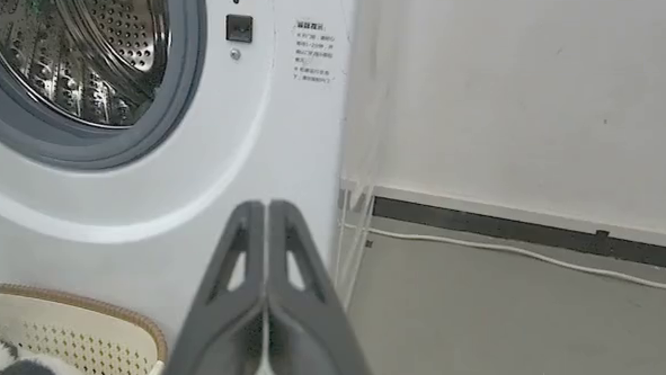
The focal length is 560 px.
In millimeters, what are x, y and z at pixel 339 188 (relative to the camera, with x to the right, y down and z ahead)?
(5, 1, 485)

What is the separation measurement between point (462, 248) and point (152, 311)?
24.41 inches

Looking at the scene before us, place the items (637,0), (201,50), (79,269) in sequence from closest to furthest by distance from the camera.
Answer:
(201,50), (79,269), (637,0)

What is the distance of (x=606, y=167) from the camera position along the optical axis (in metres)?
0.970

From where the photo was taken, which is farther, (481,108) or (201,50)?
(481,108)

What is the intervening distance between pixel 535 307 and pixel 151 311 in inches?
23.90

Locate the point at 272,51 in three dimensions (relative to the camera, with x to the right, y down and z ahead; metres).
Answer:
(-0.050, -0.111, 0.446)

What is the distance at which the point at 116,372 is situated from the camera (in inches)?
24.60

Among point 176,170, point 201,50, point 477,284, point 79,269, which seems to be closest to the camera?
point 201,50

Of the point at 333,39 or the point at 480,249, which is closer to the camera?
the point at 333,39

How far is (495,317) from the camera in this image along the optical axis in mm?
892

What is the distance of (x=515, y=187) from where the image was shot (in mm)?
1017

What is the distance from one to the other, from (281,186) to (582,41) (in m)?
0.624

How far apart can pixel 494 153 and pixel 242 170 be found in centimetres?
62.1

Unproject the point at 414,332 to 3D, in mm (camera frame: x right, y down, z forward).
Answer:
(117, 215, 844)

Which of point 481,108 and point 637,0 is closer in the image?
point 637,0

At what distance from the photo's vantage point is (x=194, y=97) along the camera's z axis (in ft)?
1.601

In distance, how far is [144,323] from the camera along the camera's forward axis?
1.927 feet

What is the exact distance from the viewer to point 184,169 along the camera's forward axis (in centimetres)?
52.1

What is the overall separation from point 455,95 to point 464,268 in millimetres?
296

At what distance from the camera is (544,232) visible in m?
1.036

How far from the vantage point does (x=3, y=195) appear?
0.591 metres

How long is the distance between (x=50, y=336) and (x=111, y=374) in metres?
0.088
